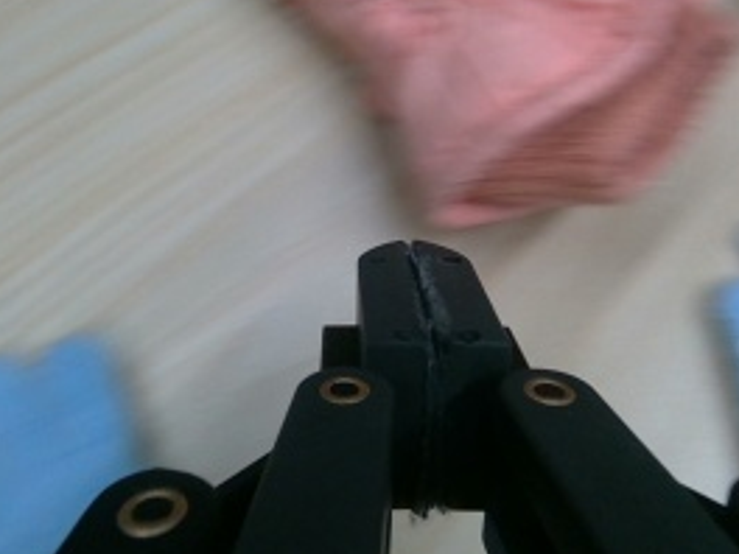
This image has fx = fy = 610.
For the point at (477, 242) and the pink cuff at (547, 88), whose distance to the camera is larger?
the point at (477, 242)
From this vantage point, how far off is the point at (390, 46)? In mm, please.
159 mm
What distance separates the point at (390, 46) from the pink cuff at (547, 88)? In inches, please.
1.8 in
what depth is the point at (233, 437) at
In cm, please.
14.9 cm
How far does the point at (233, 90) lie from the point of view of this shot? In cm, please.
19.4 cm
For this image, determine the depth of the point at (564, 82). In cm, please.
13.8 cm
